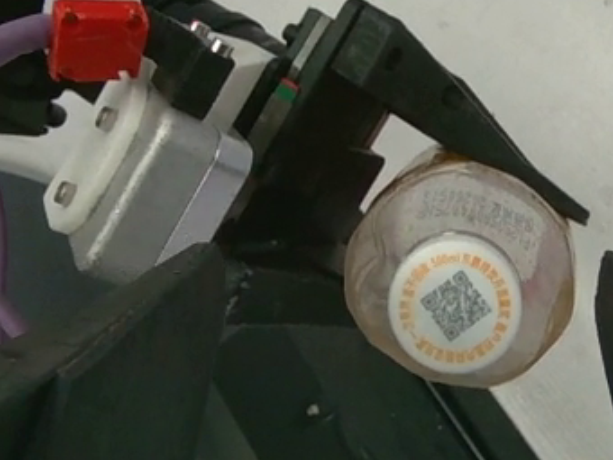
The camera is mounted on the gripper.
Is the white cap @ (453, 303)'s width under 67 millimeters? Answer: yes
